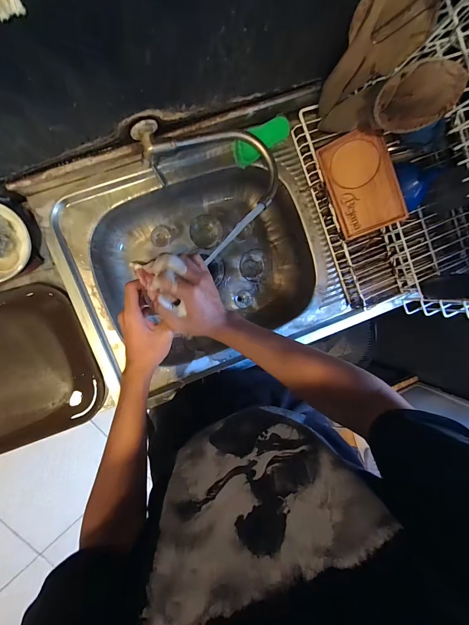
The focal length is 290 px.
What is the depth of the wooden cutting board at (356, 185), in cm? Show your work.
Edge pixels: (344, 134), (378, 228)
True size ≈ 20.4 cm
Size in pixels = √((378 - 344)² + (228 - 134)²) = 100 px
Distance = focal length · true size / size in pixels = 290 · 20.4 / 100 = 59.2 cm
